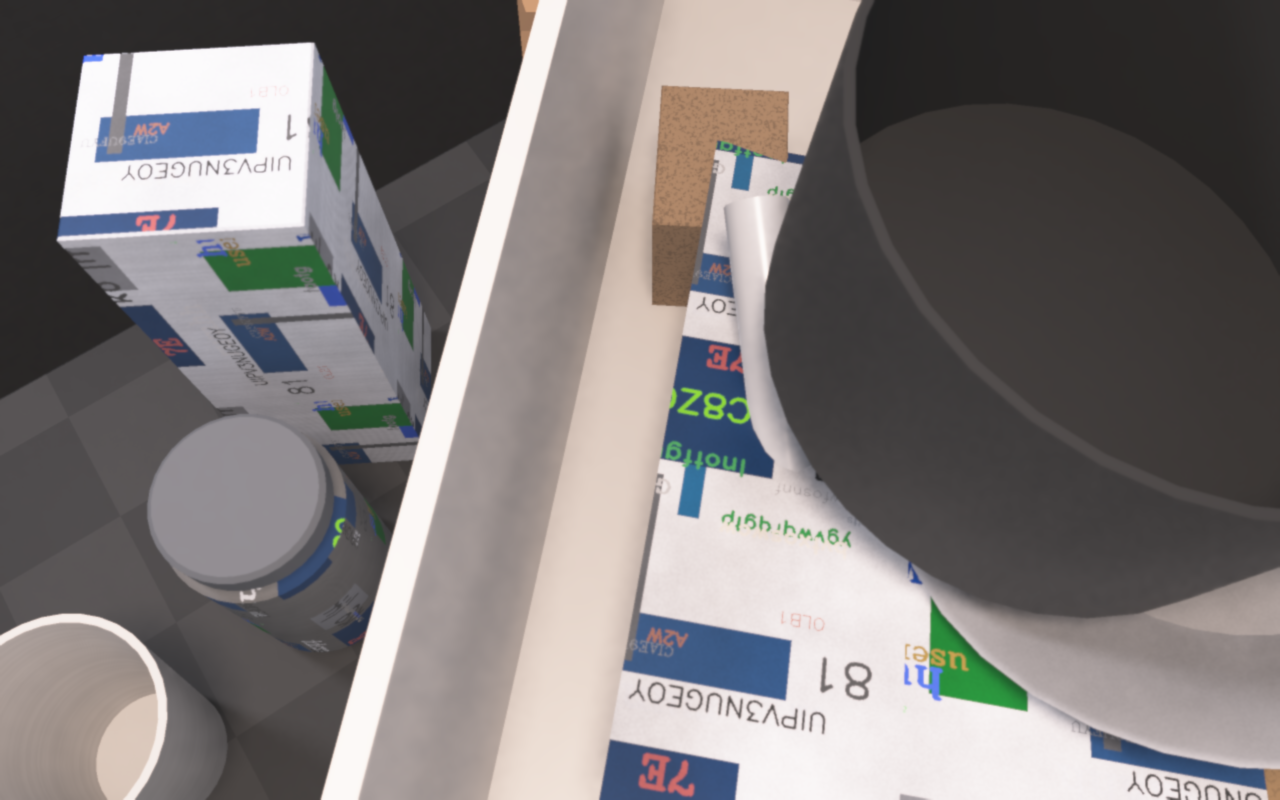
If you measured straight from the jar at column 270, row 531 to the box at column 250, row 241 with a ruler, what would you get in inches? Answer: 4.1
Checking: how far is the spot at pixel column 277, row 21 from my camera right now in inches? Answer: 30.8
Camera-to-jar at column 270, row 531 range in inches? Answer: 15.5
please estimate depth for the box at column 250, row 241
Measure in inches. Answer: 13.7
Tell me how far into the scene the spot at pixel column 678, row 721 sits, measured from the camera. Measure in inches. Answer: 14.3
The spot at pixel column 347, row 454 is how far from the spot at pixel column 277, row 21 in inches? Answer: 15.7
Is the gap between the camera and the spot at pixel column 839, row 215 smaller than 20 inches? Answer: yes
